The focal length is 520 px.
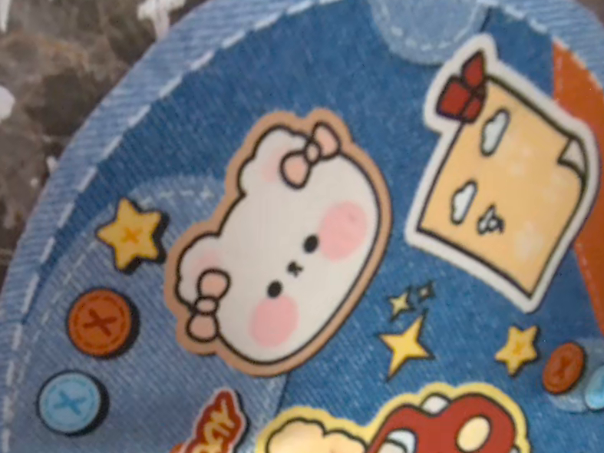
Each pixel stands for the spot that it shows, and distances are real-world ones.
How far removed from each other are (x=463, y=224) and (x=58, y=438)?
4.00 inches

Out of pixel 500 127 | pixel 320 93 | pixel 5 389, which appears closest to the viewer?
pixel 5 389

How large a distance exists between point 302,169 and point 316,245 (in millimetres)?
16

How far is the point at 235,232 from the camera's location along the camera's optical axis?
0.109 metres

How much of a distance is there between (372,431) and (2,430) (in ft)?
0.293

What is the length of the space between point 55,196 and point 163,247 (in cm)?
2.3

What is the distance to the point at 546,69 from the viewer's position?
14.0 cm

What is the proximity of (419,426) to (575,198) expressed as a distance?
2.49 inches

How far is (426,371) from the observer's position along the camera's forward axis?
13.9 centimetres

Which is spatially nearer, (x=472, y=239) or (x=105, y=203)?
(x=105, y=203)

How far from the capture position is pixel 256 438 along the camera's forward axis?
11.9 centimetres

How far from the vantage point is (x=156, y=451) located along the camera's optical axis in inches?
4.22

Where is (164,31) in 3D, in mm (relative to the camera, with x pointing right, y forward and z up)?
(-25, 97, 33)

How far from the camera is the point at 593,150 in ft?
0.498

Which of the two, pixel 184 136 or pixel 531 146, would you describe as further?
pixel 531 146

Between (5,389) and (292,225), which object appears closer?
(5,389)

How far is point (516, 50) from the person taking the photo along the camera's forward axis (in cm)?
13.5

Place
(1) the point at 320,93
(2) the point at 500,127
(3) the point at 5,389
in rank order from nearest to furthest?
(3) the point at 5,389 → (1) the point at 320,93 → (2) the point at 500,127

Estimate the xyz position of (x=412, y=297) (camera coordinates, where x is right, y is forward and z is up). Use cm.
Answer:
(2.4, 13.3, -1.6)

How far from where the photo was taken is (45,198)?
89 millimetres

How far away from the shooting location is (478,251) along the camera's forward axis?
14.0cm

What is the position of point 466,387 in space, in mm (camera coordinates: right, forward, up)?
(40, 146, -39)
